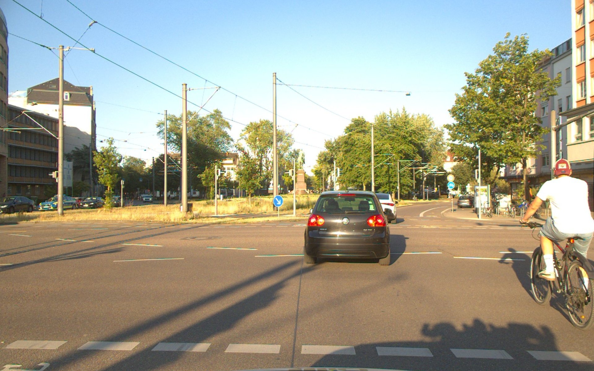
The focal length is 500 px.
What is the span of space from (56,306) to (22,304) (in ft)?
1.77

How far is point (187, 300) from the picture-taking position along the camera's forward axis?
6828 millimetres

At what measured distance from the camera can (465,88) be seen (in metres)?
52.6

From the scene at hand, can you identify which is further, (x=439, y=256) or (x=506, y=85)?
(x=506, y=85)

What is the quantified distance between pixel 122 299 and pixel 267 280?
236cm

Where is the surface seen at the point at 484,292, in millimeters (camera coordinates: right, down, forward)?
(2697, 1553, 7397)

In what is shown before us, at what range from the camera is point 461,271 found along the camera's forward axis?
30.4ft

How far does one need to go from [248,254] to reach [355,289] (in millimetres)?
4596

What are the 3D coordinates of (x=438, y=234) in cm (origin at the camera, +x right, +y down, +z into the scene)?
(457, 167, 1673)

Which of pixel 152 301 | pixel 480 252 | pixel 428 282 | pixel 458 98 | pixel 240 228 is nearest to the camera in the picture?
pixel 152 301

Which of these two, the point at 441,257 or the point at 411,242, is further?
the point at 411,242

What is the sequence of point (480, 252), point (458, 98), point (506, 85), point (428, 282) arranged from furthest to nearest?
point (458, 98), point (506, 85), point (480, 252), point (428, 282)

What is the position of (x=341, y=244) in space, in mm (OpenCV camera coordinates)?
(743, 1113, 9398)

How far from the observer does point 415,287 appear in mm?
7759

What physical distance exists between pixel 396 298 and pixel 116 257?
280 inches

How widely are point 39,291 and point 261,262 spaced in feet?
13.6

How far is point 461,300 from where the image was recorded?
696cm

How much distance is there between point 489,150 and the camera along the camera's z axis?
40688 millimetres

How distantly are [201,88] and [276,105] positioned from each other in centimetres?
1574

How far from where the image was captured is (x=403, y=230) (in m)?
18.9

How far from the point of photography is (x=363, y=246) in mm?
9119

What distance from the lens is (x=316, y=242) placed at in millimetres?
9348

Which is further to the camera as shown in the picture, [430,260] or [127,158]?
[127,158]
